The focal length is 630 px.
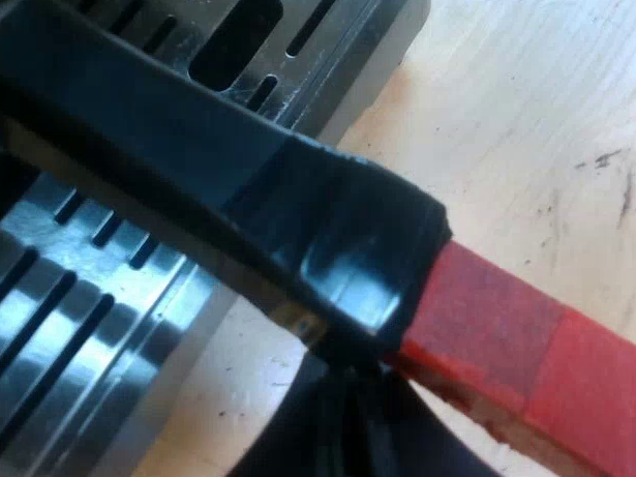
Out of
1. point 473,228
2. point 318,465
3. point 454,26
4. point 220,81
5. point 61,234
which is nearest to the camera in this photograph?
point 318,465

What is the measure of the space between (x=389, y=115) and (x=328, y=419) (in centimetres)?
27.5

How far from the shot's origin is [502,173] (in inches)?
13.52

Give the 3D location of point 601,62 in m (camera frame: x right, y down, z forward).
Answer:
(0.172, -0.107, 0.384)

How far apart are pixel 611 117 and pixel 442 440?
13.54 inches

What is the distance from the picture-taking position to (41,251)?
226 mm

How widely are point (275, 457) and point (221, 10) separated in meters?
0.24

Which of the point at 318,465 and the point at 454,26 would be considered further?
the point at 454,26

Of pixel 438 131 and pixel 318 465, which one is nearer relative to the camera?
pixel 318 465

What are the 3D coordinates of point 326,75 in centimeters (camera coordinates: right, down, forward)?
(0.4, -7.2, 27.7)

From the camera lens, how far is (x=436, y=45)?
36.6 centimetres

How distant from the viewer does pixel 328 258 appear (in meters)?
0.10

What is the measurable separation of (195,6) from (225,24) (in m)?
0.01

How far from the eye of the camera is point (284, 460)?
3.03 inches

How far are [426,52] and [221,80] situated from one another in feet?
0.48

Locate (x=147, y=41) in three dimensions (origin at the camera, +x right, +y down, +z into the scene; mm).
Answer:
(-71, -81, 264)

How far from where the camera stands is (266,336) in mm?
288

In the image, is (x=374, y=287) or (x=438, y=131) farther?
(x=438, y=131)

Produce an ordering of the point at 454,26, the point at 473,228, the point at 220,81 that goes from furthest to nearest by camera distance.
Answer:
1. the point at 454,26
2. the point at 473,228
3. the point at 220,81

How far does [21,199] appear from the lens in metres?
0.23

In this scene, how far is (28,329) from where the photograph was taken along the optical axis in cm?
21.6

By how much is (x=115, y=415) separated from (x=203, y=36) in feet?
0.52

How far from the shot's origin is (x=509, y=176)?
34.3 centimetres
